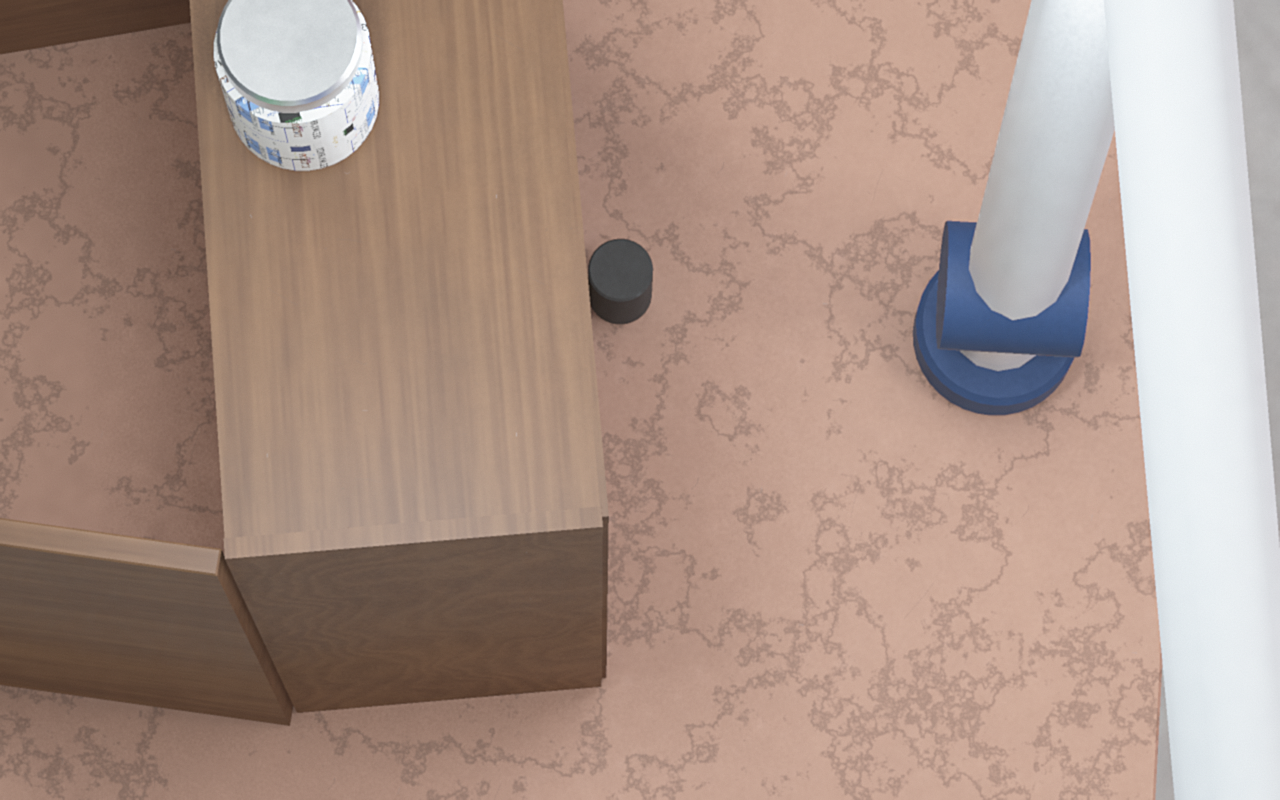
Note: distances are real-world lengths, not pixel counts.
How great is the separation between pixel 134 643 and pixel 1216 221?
0.70 m

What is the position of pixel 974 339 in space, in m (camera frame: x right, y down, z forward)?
(0.201, -0.036, 2.335)

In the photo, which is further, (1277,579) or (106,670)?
(106,670)

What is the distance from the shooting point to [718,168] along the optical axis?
8.185 feet

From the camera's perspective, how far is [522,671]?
2334 millimetres

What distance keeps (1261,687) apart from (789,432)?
66.7 centimetres

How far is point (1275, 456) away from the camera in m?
3.35

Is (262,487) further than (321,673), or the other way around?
(321,673)

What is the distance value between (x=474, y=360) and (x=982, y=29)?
0.67 metres

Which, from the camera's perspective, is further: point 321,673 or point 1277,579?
point 321,673

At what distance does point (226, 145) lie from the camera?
1993mm

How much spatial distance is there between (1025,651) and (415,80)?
2.092 ft

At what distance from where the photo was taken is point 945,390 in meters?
2.44

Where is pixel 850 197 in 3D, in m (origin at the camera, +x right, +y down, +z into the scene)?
(0.135, -0.130, 2.491)

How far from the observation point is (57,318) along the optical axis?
2.47 metres

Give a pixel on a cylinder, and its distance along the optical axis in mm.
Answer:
[620, 281], 2415 mm

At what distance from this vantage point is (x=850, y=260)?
2481mm

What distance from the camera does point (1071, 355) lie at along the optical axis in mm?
2346
